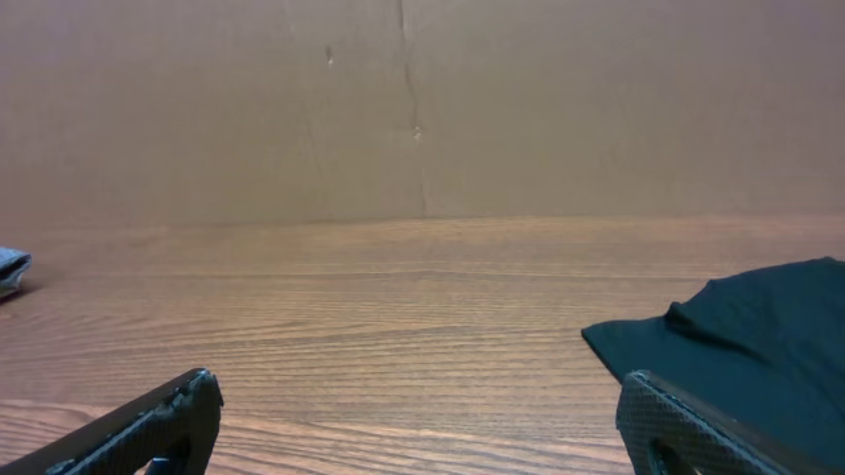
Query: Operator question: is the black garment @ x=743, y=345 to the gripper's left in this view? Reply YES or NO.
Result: NO
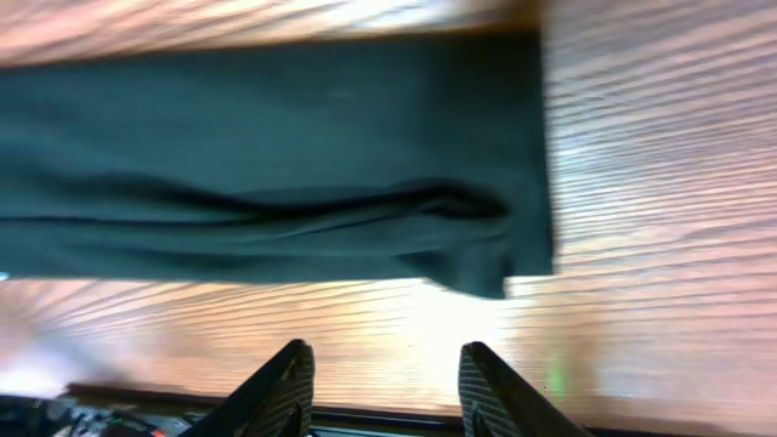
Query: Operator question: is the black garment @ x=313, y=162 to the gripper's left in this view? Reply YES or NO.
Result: YES
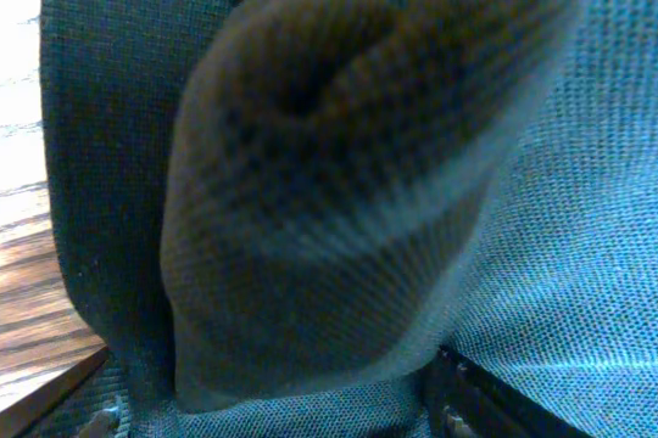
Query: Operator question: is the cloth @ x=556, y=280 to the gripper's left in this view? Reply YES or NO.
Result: NO
